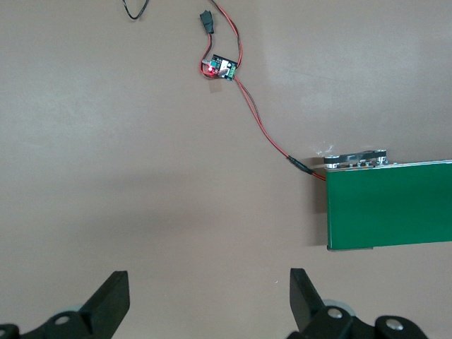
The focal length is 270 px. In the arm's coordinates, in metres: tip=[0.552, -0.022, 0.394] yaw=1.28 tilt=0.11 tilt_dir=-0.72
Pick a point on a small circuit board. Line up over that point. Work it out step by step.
Small circuit board: at (223, 67)
Spot straight below the gripper: (232, 166)
Offset right in the image: about -0.013 m
Offset up in the image: about 0.191 m
Image right, in the arm's axes = (cos(yaw), sin(yaw)) = (cos(1.28), sin(1.28)) = (0.287, 0.958)
Image up, in the arm's axes = (-sin(yaw), cos(yaw)) = (-0.958, 0.287)
Move = offset right * image right + offset up * image up = -0.013 * (0.287, 0.958) + 0.191 * (-0.958, 0.287) = (-0.187, 0.042) m
New position = tip + move = (0.552, -0.022) + (-0.187, 0.042) = (0.365, 0.020) m
Length of the move = sqrt((-0.187)^2 + 0.042^2) = 0.192 m
Lined up before the move (within 0.02 m)? 0.192 >= 0.02, so no
